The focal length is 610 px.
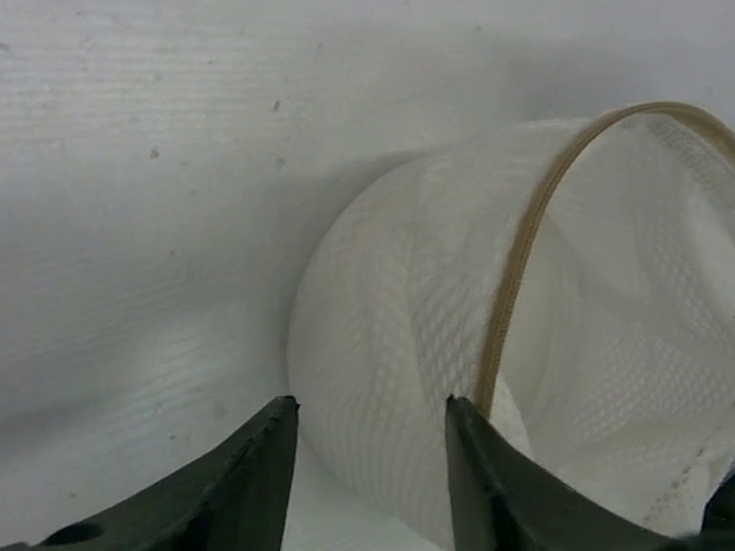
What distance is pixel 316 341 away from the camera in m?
0.20

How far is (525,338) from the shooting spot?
0.860 ft

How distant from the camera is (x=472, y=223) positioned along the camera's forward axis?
0.515 feet

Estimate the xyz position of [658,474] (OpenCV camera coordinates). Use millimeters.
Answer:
(104, 71, 205)

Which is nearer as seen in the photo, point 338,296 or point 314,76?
point 338,296

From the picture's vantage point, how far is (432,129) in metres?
0.24

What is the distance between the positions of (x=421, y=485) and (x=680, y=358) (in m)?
0.11

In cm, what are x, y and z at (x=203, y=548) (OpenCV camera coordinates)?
(-1.9, 3.2, 7.0)

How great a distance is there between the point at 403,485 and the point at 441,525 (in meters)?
0.02

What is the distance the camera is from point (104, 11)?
174 millimetres

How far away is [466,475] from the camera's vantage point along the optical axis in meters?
0.10

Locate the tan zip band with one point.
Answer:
[519,280]

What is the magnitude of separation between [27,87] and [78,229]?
0.04 meters

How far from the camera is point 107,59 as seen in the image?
0.577 feet

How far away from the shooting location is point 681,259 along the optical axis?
7.58 inches

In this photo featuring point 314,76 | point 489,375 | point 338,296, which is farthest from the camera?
point 314,76

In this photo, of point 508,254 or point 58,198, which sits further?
point 58,198

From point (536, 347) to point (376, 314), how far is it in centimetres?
12.0
